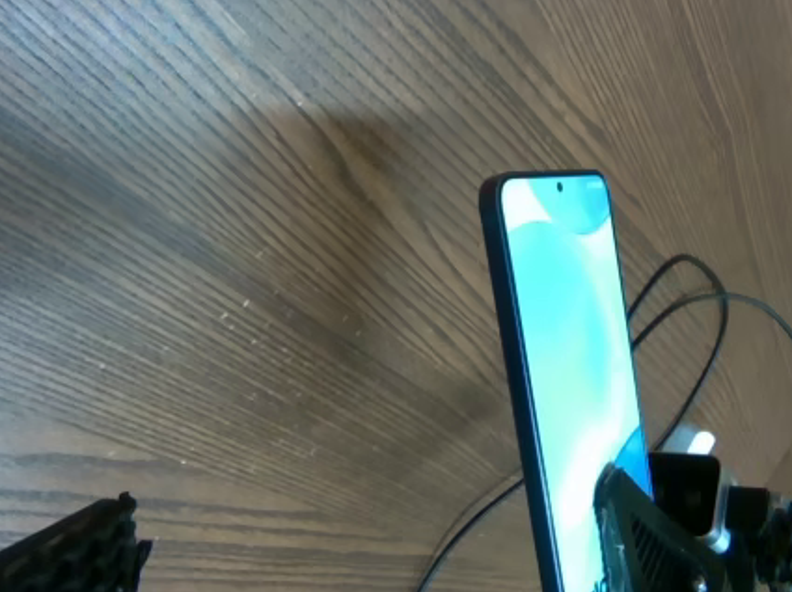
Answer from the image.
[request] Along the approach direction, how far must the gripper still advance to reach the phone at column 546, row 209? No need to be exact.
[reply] approximately 12 cm
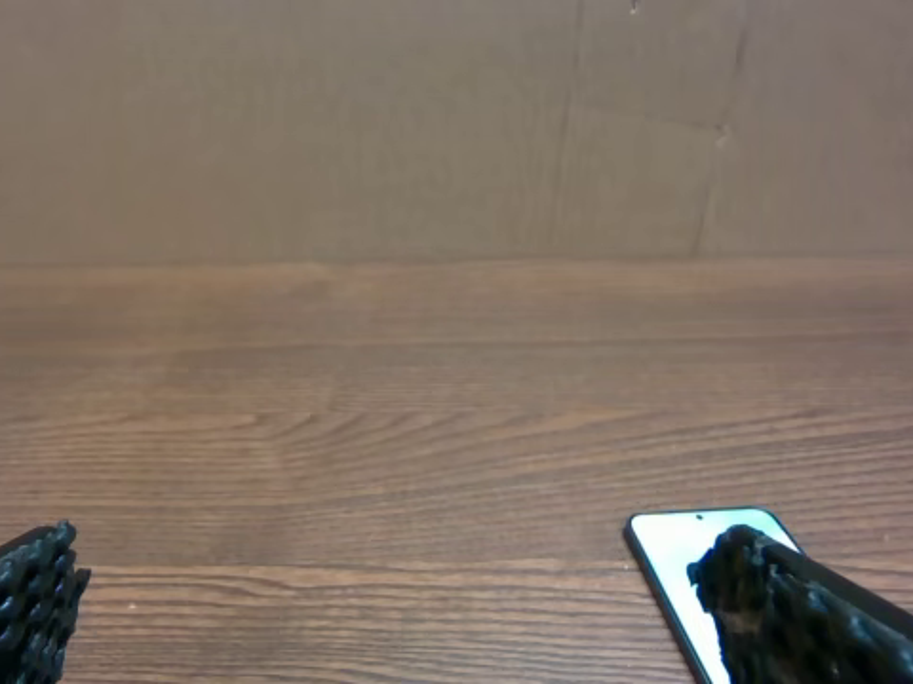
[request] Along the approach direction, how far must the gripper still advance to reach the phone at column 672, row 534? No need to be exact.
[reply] approximately 16 cm
